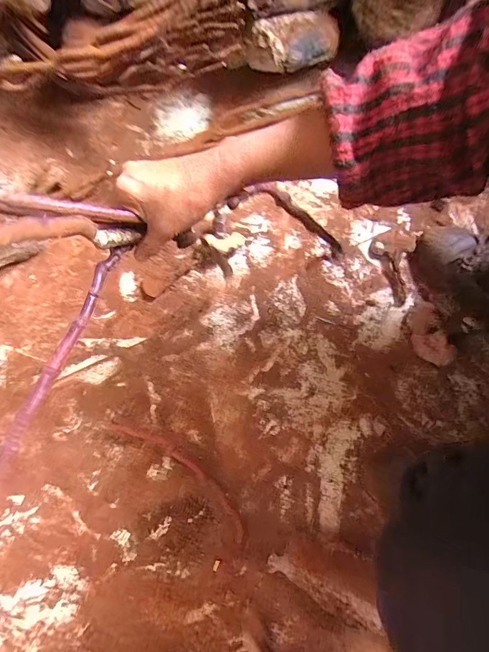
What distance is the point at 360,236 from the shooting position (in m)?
0.605

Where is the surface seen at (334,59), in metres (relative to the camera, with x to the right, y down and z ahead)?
(0.163, -0.485, 0.684)

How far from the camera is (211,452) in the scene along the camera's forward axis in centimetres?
50.7

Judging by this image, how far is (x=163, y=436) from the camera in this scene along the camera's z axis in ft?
1.657

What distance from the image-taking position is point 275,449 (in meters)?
0.509

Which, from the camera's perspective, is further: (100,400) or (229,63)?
(229,63)

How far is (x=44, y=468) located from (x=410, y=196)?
1.864ft

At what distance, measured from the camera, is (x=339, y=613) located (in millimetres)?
422

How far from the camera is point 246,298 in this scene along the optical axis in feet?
1.866

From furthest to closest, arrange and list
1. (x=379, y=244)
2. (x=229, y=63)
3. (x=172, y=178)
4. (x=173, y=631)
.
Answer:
(x=229, y=63), (x=379, y=244), (x=173, y=631), (x=172, y=178)

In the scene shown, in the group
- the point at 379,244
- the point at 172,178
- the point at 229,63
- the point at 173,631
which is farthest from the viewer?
the point at 229,63

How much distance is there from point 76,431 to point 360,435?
1.379 ft

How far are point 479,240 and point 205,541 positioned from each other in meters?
0.594

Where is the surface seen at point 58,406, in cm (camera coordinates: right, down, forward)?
(-28.4, 12.3, 51.7)

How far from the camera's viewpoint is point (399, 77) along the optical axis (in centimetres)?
25.0

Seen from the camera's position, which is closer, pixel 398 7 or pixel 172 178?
pixel 172 178

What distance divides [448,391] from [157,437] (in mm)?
438

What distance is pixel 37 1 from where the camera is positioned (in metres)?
0.474

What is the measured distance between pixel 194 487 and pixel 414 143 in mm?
469

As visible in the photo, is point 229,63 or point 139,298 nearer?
point 139,298

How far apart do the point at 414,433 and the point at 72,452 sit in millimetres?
503

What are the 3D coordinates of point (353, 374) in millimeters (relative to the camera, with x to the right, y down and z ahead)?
(164, 76, 540)

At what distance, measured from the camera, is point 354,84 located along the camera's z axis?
25.1 cm
